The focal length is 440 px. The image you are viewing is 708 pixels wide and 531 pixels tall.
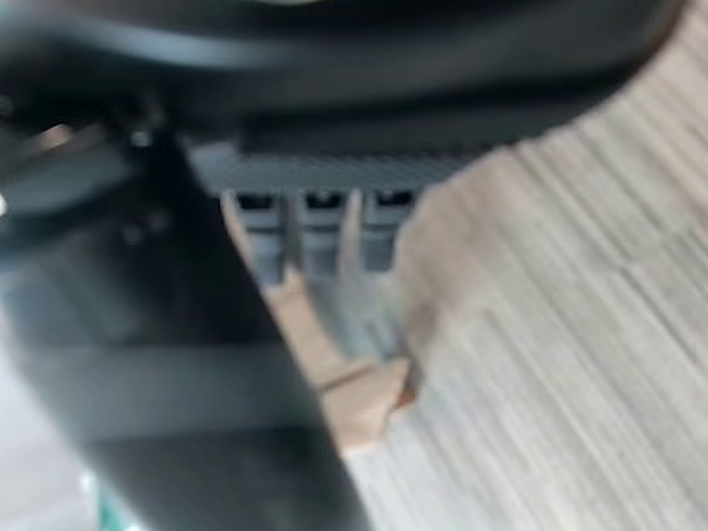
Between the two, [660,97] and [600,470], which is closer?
[660,97]

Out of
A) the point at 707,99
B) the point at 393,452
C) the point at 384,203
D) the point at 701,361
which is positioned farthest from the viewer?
the point at 393,452

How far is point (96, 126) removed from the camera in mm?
58

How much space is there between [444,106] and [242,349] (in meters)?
0.049

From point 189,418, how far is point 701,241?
65.9cm

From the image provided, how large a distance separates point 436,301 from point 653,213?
407 mm

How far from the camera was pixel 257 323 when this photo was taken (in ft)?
0.236

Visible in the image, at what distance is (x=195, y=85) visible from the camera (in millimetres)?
61

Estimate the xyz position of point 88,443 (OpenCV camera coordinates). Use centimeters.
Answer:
(-3.9, 2.6, 6.1)

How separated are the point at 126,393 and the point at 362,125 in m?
0.055

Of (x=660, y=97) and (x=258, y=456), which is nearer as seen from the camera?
(x=258, y=456)

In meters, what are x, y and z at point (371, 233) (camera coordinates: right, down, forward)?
(0.005, -0.010, 0.140)

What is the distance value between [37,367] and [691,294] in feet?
2.268

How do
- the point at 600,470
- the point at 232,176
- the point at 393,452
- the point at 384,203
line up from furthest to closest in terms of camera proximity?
the point at 393,452
the point at 600,470
the point at 384,203
the point at 232,176

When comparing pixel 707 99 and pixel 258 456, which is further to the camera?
pixel 707 99

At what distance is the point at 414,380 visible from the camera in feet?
3.300

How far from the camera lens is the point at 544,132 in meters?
0.080

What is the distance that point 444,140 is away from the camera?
0.251 ft

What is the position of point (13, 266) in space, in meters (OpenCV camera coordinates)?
(-0.044, 0.000, 0.054)

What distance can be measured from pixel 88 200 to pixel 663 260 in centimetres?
68.3

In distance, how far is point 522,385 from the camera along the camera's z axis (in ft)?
2.589

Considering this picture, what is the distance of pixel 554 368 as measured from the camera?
73.6cm

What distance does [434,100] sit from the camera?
0.069m
